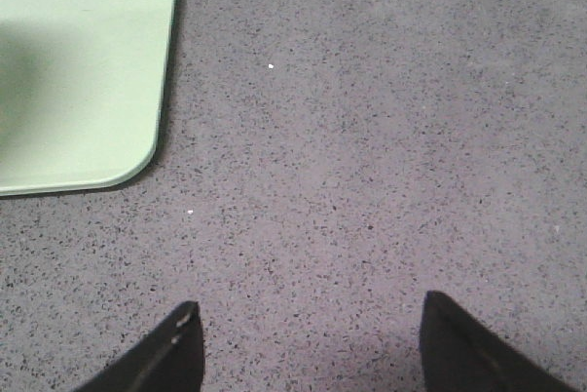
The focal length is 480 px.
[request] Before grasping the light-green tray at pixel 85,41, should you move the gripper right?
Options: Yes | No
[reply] No
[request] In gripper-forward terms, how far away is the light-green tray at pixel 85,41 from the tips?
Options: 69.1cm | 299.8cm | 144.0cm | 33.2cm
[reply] 33.2cm
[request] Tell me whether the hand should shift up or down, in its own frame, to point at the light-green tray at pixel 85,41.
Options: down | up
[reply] up
